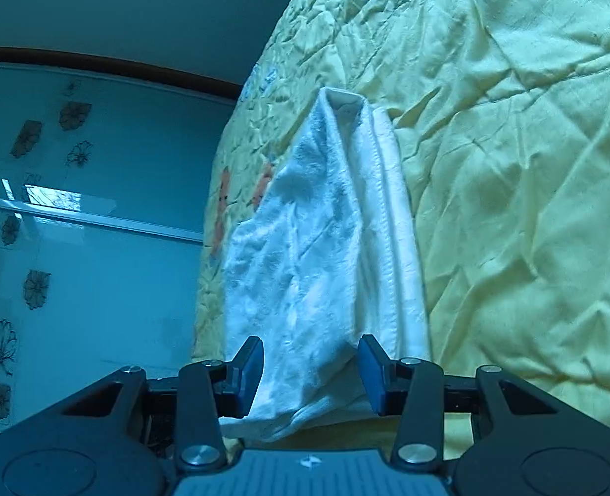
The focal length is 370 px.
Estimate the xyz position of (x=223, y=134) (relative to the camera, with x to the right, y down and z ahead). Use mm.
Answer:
(-209, -290, 900)

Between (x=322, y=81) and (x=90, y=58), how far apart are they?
1.577 metres

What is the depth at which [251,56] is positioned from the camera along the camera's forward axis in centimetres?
146.2

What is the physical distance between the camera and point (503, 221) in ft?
0.451

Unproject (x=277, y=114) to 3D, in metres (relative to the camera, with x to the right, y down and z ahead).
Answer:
(-0.039, -0.188, 0.495)

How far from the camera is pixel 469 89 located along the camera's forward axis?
0.164 meters

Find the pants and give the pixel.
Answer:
[328, 235]

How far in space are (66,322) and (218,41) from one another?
48.88 inches

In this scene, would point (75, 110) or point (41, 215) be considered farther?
point (75, 110)

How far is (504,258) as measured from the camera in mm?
134

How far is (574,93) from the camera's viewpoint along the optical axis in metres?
0.107

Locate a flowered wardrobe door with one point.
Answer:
(41, 224)

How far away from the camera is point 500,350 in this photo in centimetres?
12.6

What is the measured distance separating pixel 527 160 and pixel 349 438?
176mm

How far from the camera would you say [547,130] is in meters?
0.120

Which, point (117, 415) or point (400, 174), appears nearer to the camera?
point (117, 415)

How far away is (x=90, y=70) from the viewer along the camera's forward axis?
1362 millimetres

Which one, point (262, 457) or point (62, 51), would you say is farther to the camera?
point (62, 51)

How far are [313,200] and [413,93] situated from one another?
3.97 inches
